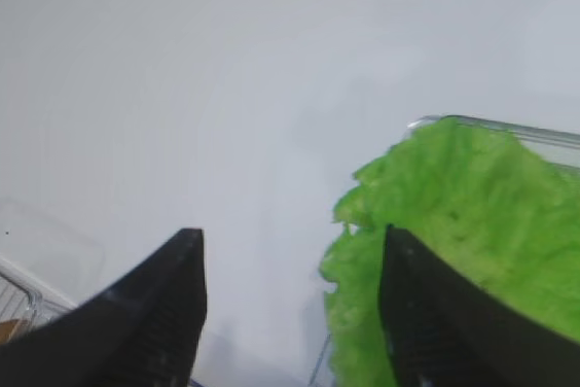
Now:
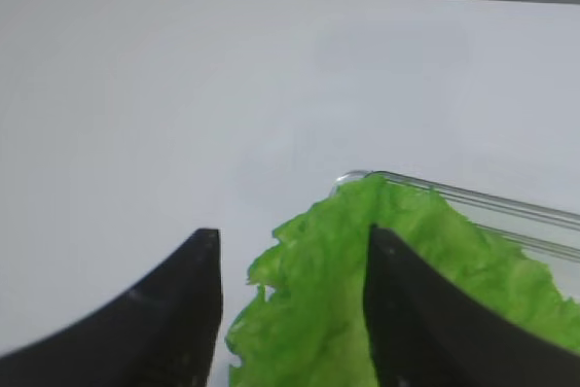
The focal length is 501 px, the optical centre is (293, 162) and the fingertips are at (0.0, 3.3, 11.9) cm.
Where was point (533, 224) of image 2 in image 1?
out of view
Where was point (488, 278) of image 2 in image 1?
[566, 214]
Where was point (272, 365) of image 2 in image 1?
[364, 290]
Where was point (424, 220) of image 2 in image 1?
[498, 161]
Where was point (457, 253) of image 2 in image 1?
[533, 191]
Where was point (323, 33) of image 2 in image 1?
out of view
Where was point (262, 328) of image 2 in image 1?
[353, 257]
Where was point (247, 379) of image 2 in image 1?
[343, 301]
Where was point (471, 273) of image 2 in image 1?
[548, 210]
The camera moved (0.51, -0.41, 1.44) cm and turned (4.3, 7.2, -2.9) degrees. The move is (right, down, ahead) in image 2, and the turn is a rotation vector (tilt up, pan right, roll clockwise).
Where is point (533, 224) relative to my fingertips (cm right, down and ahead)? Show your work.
Same point in image 1: out of view, so can't triangulate
Depth by eye ~ 20.4 cm
Right of the camera = (x - centre x) * depth / focal length = (533 - 293) * 20.4 / 501 = 9.8 cm
Down from the camera = (y - centre y) * depth / focal length = (224 - 162) * 20.4 / 501 = 2.5 cm
From the fingertips = (right, down, depth) - fingertips = (9.8, 2.5, 20.4) - (0.0, 3.3, 11.9) = (9.8, -0.8, 8.5) cm
Between the fingers? no
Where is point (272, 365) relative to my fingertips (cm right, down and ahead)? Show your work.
Same point in image 1: (364, 290)
Lens distortion: small
Without the rotation = (364, 290) rotated by (-4.3, -7.2, 2.9) degrees = (294, 331)
Shift in y = 331 - 365 = -34 px
Pixels from centre = 331 - 162 = 169 px
Depth = (focal length * move down - pixels from centre * move ahead) / shift = (501 * (-0.41) - 169 * 1.44) / (-34) = (-205.41 - 243.36) / (-34) = -448.77 / (-34) = 13.2 cm
Right of the camera = (x - centre x) * depth / focal length = (272 - 293) * 13.2 / 501 = -0.6 cm
Down from the camera = (y - centre y) * depth / focal length = (365 - 162) * 13.2 / 501 = 5.3 cm
From the fingertips = (right, down, depth) - fingertips = (-0.6, 5.3, 13.2) - (0.0, 3.3, 11.9) = (-0.6, 2.0, 1.3) cm
Between the fingers? no
